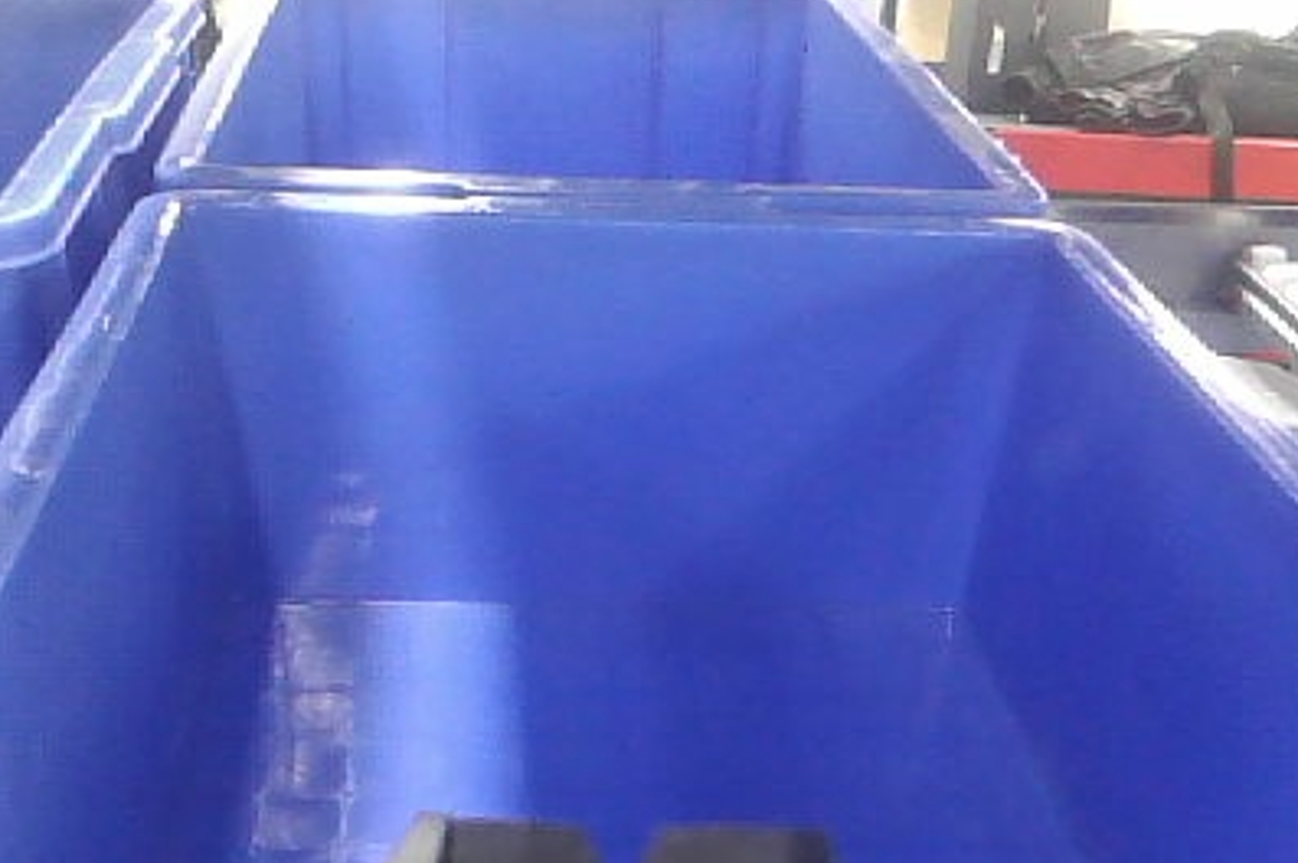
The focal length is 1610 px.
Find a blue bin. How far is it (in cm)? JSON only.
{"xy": [393, 73], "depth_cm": 100.8}
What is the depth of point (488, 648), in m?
0.636
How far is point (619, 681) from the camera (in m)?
0.621
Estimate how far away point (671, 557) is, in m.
0.657
